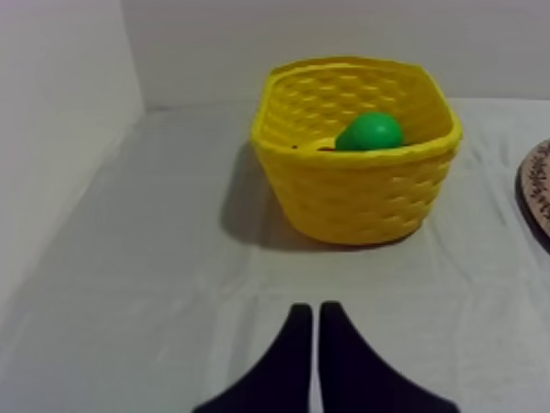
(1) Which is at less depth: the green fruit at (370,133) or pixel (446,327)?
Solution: Pixel (446,327).
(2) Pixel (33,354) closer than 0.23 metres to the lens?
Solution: Nope.
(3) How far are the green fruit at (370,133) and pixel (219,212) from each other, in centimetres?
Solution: About 18.5 centimetres.
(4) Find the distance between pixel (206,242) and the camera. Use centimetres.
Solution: About 42.8 centimetres.
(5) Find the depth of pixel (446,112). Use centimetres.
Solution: About 36.9 centimetres.
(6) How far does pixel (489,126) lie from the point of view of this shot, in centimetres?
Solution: About 53.3 centimetres.
